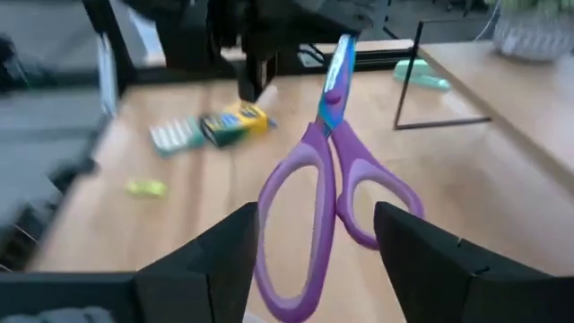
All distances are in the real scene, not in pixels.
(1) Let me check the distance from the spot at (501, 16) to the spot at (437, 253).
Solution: 45.0 cm
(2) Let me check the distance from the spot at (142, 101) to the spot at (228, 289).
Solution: 60.6 cm
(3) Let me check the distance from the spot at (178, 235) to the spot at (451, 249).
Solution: 34.2 cm
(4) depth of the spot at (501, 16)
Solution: 37.8 cm
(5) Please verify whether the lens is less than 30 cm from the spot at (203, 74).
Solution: no
